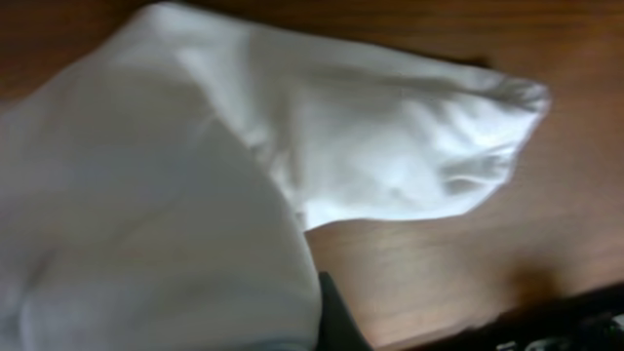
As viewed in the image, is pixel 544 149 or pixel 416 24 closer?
pixel 416 24

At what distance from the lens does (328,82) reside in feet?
0.717

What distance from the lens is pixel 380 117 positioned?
0.234 m

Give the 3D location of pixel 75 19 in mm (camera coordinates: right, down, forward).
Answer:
(-132, -87, 174)

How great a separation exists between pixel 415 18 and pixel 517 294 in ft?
1.049

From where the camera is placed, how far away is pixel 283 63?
20.8 centimetres

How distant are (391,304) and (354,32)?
9.82 inches

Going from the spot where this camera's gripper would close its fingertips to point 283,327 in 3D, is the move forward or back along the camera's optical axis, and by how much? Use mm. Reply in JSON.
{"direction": "back", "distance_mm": 32}

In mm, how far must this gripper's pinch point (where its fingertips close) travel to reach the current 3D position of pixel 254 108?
148

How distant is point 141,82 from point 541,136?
31.7cm

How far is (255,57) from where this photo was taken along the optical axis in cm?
20.3

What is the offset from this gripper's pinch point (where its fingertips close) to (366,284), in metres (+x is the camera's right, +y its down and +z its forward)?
(0.050, 0.066, 0.199)

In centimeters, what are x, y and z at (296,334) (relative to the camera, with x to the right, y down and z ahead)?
(-0.3, 3.1, 6.2)

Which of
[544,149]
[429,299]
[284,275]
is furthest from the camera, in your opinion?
[429,299]

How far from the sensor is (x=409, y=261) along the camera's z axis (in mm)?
296

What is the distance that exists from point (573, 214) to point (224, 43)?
1.221 ft

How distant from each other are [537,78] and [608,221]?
210mm

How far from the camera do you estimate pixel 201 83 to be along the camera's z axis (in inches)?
7.74

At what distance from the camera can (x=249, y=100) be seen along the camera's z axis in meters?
0.211

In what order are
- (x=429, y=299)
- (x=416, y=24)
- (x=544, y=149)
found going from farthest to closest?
1. (x=429, y=299)
2. (x=544, y=149)
3. (x=416, y=24)

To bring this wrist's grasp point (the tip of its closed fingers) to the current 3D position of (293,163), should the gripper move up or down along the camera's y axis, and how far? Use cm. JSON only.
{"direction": "up", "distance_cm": 4.3}

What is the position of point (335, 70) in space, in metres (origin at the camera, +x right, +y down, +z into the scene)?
(0.015, -0.072, 0.217)

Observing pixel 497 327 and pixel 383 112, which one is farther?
pixel 497 327

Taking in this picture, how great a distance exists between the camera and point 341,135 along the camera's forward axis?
0.231 m

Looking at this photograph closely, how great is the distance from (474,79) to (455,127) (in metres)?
0.038

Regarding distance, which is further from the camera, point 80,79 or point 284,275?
point 80,79

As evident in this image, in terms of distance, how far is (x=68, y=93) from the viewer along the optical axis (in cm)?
17.5
